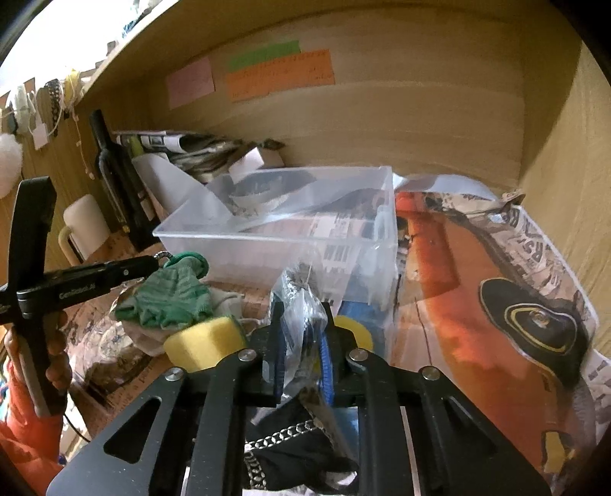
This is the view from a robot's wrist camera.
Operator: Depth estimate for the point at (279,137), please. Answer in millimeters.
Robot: About 385 mm.
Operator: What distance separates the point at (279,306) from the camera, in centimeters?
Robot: About 11.1 cm.
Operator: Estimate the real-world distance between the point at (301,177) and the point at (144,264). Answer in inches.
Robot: About 8.9 in.
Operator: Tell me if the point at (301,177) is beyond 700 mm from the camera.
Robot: No.
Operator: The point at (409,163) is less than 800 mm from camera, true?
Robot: Yes.
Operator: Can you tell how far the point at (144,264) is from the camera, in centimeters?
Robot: About 18.7 cm.
